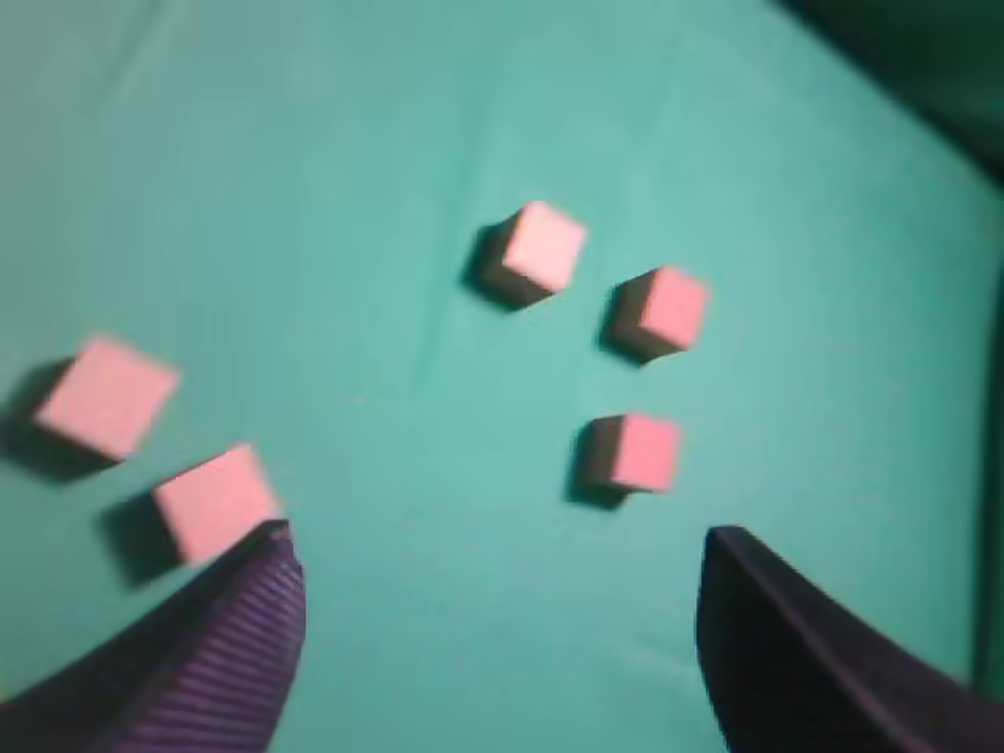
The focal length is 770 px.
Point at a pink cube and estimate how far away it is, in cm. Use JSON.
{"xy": [105, 403], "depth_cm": 25.0}
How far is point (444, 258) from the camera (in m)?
0.335
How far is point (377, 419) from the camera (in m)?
0.315
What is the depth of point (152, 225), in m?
0.293
